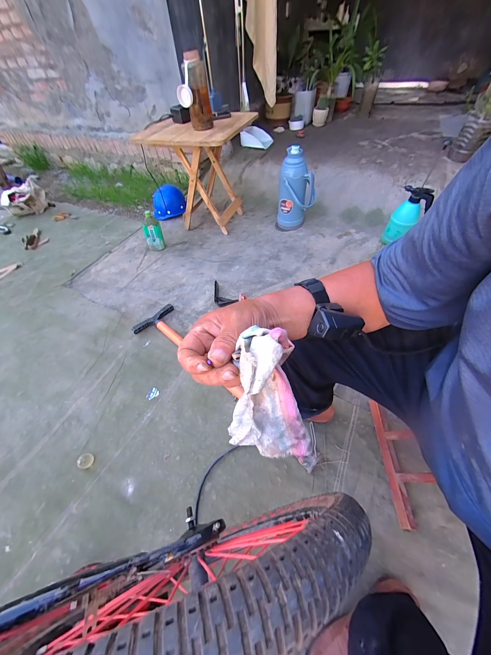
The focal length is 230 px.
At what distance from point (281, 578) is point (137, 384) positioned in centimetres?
78.3

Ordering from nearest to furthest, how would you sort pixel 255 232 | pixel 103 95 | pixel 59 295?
pixel 59 295, pixel 255 232, pixel 103 95

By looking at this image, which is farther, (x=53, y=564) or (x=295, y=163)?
(x=295, y=163)

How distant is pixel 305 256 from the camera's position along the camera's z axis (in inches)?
48.54

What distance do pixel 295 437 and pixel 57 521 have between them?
2.478 feet

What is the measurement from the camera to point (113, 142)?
196.5cm

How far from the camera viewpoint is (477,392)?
0.189 meters

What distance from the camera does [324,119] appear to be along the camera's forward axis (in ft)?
7.037

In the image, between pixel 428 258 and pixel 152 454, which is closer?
pixel 428 258

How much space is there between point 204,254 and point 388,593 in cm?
137.1

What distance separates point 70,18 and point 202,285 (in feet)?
6.518

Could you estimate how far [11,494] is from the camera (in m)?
0.640

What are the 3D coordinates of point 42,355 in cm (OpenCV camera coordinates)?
(-82.3, 11.5, 92.1)

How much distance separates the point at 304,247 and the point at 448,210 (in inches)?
46.03

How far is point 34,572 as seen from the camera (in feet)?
1.760

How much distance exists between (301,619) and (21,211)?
249.7cm

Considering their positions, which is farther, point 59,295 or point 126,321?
point 59,295

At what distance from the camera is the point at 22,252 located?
139.4cm

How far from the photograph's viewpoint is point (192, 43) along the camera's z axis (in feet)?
4.869

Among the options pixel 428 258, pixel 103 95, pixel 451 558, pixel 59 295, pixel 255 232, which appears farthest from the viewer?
pixel 103 95

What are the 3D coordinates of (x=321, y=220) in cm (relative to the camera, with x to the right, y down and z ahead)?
(48.0, -67.3, 143.3)

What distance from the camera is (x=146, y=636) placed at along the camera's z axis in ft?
0.481

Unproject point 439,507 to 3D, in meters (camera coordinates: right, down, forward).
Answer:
(0.499, 0.464, 0.586)
